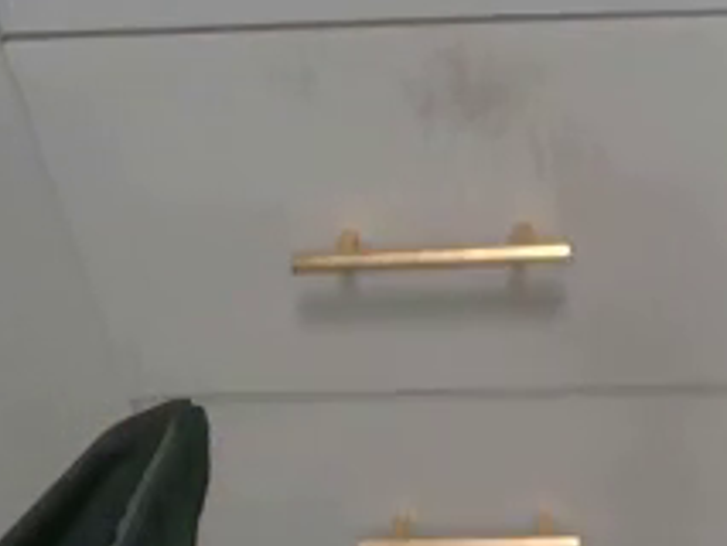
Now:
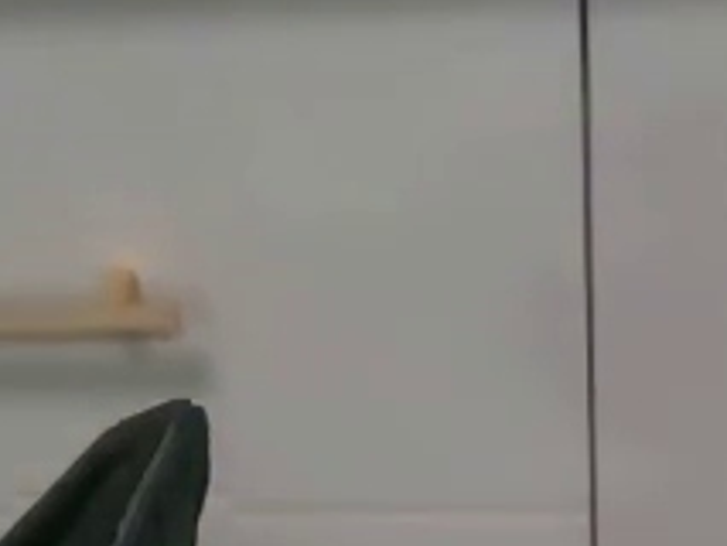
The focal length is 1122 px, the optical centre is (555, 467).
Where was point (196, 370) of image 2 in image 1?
out of view
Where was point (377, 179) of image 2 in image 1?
out of view
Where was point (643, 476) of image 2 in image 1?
out of view
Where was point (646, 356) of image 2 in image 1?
out of view
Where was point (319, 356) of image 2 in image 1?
out of view
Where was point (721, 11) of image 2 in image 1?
out of view
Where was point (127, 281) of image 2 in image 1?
out of view
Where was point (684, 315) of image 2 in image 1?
out of view
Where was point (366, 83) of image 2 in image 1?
out of view
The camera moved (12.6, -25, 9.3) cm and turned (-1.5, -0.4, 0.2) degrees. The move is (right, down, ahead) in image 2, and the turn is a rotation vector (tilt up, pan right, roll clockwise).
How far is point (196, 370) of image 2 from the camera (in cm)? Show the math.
Match in image 1: out of view, so can't triangulate
Depth by eye ≈ 38.4 cm
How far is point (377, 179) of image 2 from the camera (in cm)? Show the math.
Match in image 1: out of view, so can't triangulate
Depth by eye ≈ 33.0 cm
